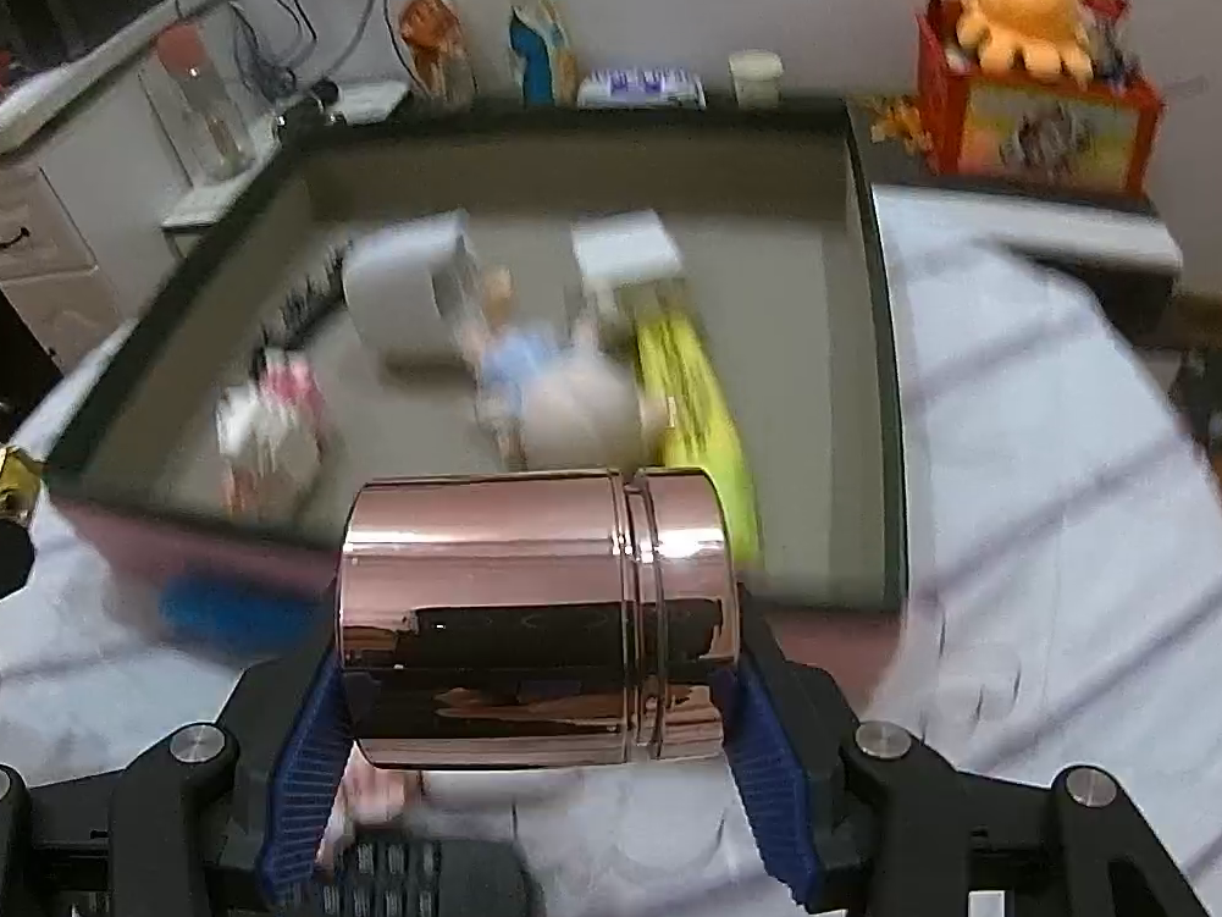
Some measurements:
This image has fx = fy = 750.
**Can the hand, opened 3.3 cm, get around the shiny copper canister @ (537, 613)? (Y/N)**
N

